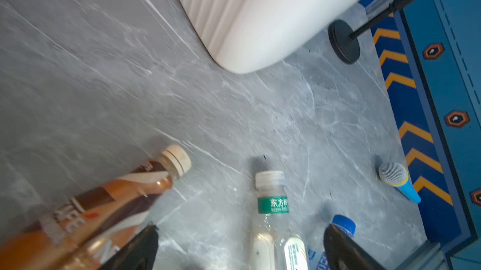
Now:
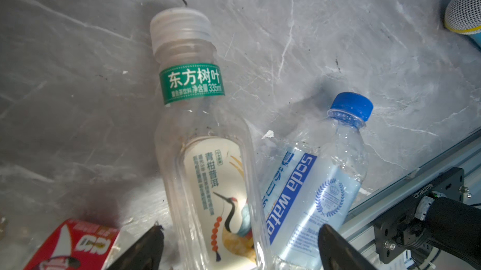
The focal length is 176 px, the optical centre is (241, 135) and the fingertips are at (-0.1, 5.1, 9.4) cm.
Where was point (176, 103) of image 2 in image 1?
[272, 214]
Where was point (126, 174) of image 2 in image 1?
[222, 254]
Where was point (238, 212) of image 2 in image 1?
out of view
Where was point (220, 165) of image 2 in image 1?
[298, 253]
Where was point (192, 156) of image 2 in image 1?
[287, 245]
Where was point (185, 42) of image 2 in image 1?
[276, 185]
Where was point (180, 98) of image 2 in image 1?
[275, 212]
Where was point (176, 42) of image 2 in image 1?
[272, 184]
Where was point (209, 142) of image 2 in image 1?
[293, 238]
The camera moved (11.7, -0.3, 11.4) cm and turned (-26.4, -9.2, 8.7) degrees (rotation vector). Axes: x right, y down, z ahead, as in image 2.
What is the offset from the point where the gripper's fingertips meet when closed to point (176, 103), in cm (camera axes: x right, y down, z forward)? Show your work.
Match in image 1: (272, 214)
Lens distortion: small
With the camera's turn undone = (272, 214) rotated by (26.4, 9.2, -8.7) degrees = (304, 122)
Disparity in x = 304 - 176 = 128 px
Pixels from centre = 304 - 241 = 63 px
Depth = (focal length * move right - pixels from centre * move ahead) / disparity = (176 * 11.7 - 63 * 11.4) / 128 = (2059.2 - 718.2) / 128 = 1341 / 128 = 10.5 cm
Right of the camera = (x - centre x) * depth / focal length = (176 - 241) * 10.5 / 176 = -3.9 cm
Down from the camera = (y - centre y) * depth / focal length = (103 - 135) * 10.5 / 176 = -1.9 cm
Offset = (right, down, depth) - fingertips = (-3.9, -1.9, 10.5) - (-0.1, 5.1, 9.4) = (-3.8, -7.0, 1.1) cm
Between the fingers? no
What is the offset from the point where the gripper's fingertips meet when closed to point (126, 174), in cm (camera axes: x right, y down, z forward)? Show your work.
Match in image 1: (222, 254)
Lens distortion: small
With the camera's turn undone = (222, 254) rotated by (26.4, 9.2, -8.7) degrees = (261, 158)
Disparity in x = 261 - 126 = 135 px
Pixels from centre = 261 - 241 = 20 px
Depth = (focal length * move right - pixels from centre * move ahead) / disparity = (176 * 11.7 - 20 * 11.4) / 135 = (2059.2 - 228) / 135 = 1831.2 / 135 = 13.6 cm
Right of the camera ≈ -8.9 cm
Down from the camera ≈ 2.8 cm
Offset = (right, down, depth) - fingertips = (-8.9, 2.8, 13.6) - (-0.1, 5.1, 9.4) = (-8.8, -2.3, 4.2) cm
Between the fingers? no
